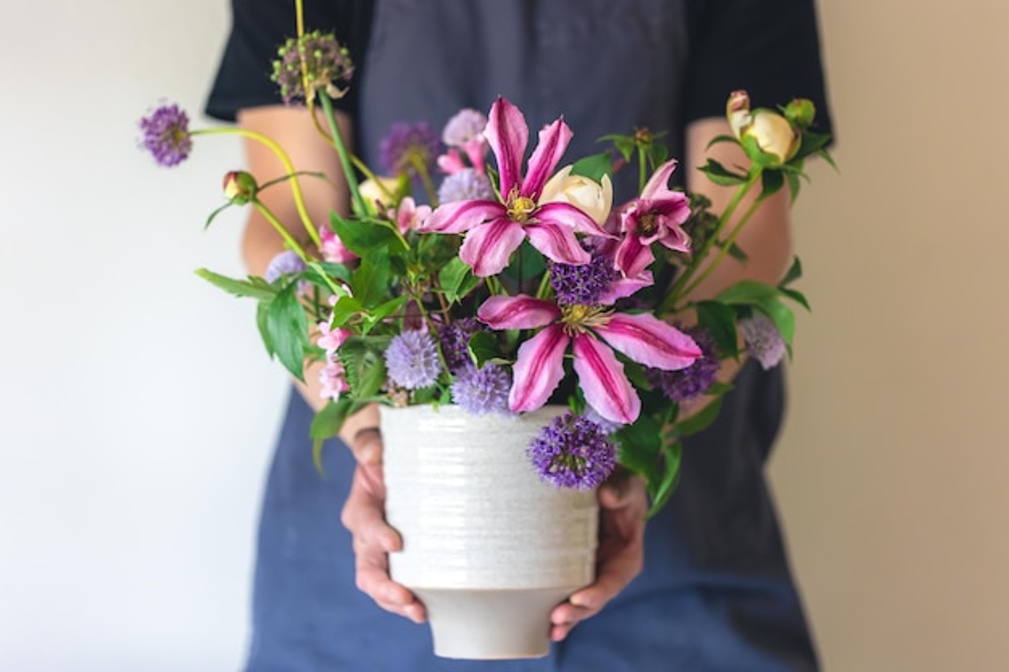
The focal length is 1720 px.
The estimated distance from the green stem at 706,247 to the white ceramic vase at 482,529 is 25.3 cm.
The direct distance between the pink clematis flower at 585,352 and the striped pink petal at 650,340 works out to 4.1 cm.
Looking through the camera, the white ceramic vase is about 117.8 cm away.
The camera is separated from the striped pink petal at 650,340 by 107.8 cm.
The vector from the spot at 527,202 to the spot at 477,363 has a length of 11.5 cm.
